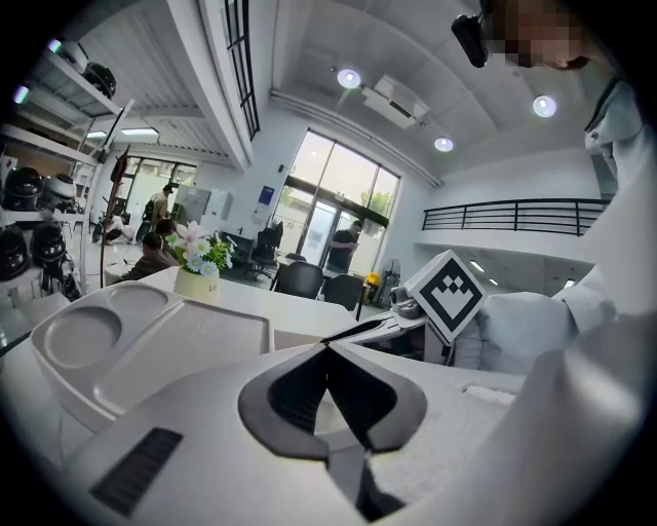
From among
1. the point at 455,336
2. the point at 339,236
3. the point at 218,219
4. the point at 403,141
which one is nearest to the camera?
the point at 455,336

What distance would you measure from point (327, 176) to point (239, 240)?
3.091m

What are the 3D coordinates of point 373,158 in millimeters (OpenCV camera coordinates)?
(1518, -3524, 4491)

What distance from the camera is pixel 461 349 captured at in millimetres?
124

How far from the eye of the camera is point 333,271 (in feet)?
8.730

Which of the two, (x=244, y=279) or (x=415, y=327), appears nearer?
(x=415, y=327)

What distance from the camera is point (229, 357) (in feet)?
0.468

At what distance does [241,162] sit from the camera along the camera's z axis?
2951mm

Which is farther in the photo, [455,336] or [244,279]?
[244,279]

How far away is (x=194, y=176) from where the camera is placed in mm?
3033

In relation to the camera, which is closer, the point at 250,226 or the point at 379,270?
the point at 250,226

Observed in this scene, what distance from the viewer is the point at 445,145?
3082mm

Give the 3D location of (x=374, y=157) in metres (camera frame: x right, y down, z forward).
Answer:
(1.541, -3.531, 4.441)

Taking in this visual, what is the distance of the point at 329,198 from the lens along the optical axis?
4.366m

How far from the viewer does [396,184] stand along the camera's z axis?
490.9 cm

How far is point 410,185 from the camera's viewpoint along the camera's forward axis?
478.1 cm

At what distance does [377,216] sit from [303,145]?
3.188 meters

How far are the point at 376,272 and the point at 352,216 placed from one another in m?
1.968

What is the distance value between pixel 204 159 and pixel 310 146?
9.828 feet

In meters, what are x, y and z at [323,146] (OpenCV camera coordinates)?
(-0.115, -3.604, 4.079)

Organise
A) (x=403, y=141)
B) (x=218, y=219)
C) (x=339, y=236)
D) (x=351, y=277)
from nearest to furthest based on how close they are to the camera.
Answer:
(x=351, y=277), (x=339, y=236), (x=218, y=219), (x=403, y=141)

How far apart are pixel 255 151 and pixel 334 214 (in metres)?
2.852

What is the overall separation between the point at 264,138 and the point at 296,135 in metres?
0.896
